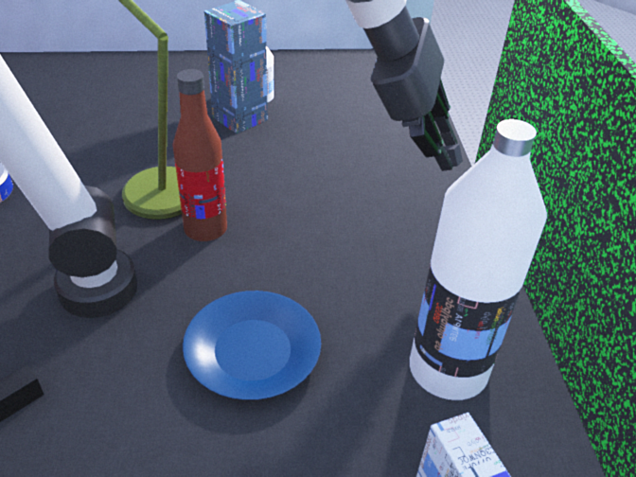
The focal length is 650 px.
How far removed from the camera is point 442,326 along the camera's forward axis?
638 millimetres

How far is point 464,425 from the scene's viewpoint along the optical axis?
22.56 inches

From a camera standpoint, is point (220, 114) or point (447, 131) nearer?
point (447, 131)

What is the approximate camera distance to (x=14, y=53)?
1255 mm

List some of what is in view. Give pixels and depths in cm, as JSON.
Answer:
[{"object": "plate", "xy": [252, 344], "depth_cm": 74.0}, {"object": "block", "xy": [11, 393], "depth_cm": 64.7}, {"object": "box", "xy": [238, 64], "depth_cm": 99.2}, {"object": "bottle", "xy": [199, 163], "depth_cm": 78.7}]

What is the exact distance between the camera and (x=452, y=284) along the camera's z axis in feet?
1.97

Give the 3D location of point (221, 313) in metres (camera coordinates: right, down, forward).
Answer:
(-0.114, 0.089, 0.762)

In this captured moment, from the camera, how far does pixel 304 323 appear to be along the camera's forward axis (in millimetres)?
753

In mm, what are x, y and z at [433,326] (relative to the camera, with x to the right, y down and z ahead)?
(115, 87, 649)

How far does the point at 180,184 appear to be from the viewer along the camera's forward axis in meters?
0.82

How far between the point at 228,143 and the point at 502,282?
59.1 cm

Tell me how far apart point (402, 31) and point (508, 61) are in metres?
0.75

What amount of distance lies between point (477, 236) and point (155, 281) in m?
0.43

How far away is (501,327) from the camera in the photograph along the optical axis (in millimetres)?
635

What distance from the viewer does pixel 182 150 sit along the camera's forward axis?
78.0 cm

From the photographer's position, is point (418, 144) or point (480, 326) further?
point (418, 144)

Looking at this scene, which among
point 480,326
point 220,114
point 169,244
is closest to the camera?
point 480,326

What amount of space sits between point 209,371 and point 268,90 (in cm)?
59.4
